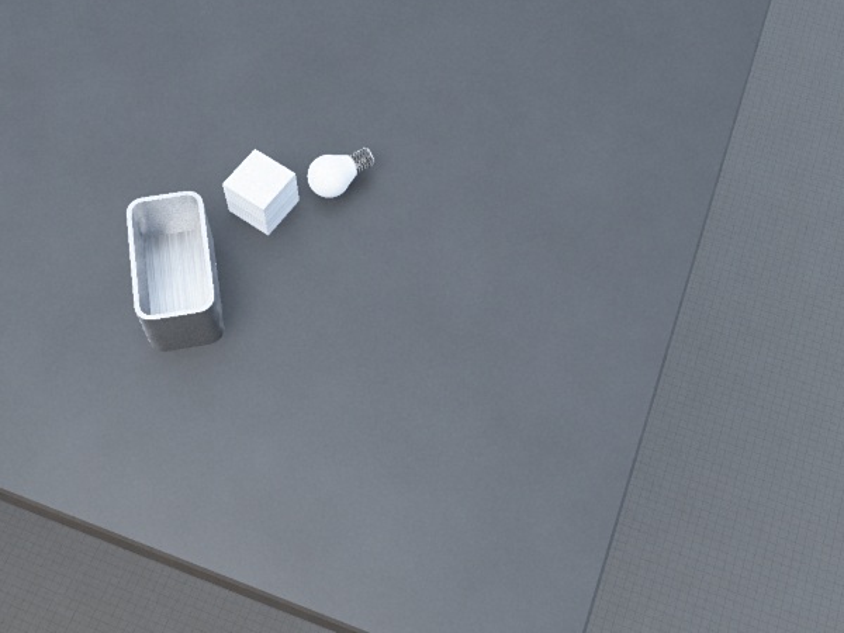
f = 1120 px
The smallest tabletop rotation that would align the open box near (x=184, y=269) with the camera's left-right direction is 79°.
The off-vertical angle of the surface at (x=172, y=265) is 90°.
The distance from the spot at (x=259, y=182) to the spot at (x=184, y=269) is 72 millimetres.
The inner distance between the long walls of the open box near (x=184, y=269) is 40 millimetres.
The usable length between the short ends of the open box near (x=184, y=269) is 78 millimetres.
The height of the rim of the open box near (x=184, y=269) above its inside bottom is 41 millimetres.
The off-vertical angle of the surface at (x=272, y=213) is 0°.
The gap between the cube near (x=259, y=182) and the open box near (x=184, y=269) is 20 millimetres.
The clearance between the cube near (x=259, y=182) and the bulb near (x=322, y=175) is 9 millimetres.
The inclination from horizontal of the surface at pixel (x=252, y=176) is 0°.
